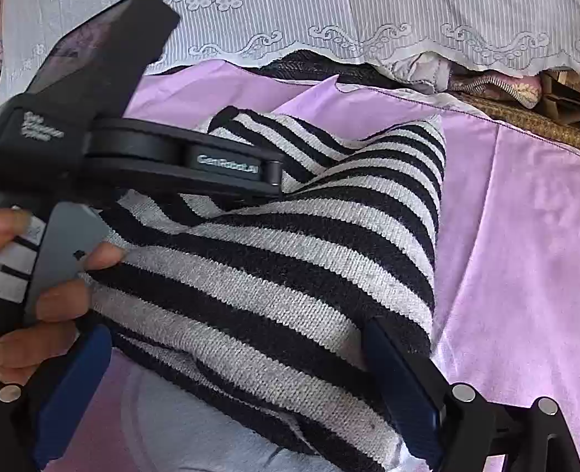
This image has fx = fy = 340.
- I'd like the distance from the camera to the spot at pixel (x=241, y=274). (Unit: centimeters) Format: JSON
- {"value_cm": 12.3}
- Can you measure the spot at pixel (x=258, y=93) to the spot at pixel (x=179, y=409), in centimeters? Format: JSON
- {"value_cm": 41.4}
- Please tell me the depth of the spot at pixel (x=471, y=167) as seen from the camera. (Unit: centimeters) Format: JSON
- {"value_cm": 28.9}
